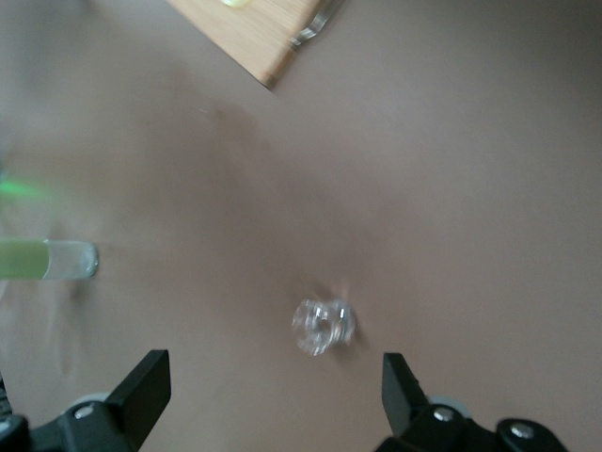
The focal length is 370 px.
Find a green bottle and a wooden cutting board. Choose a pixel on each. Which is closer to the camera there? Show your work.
Green bottle: at (47, 259), depth ≈ 61.7 cm
Wooden cutting board: at (254, 33), depth ≈ 49.5 cm
Compare the depths: 49.5 < 61.7
Answer: wooden cutting board
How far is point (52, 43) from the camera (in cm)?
86.5
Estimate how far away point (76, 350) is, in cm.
69.9
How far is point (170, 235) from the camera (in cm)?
57.9
